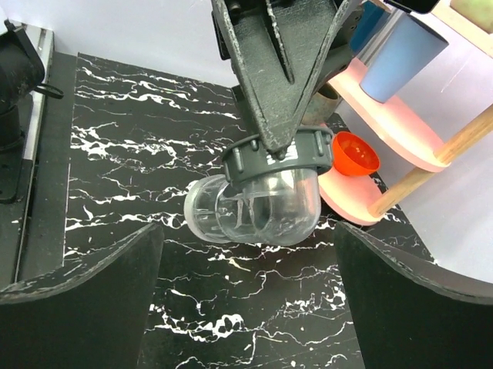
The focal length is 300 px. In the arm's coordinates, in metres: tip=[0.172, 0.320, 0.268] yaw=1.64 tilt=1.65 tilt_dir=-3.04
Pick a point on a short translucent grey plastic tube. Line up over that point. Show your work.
Short translucent grey plastic tube: pixel (274, 211)
Going straight down, the gripper lands at: (146, 361)
Offset right in the image ≈ 0.017 m
Offset up in the image ≈ 0.015 m
Image right, in the arm's axes = (cos(yaw), sin(yaw)) = (cos(1.64), sin(1.64)) = (-0.069, 0.998)
Image up, in the arm's axes = (-sin(yaw), cos(yaw)) = (-0.998, -0.069)
Move = offset right × image right + offset up × image up = 0.017 × (-0.069, 0.998) + 0.015 × (-0.998, -0.069) = (-0.016, 0.016) m
Goal = tip + move = (0.172, 0.320) + (-0.016, 0.016) = (0.156, 0.336) m
Distance to move = √((-0.016)² + 0.016²) = 0.023 m
Already lined up (within 0.02 m)? 0.023 ≥ 0.02, so no
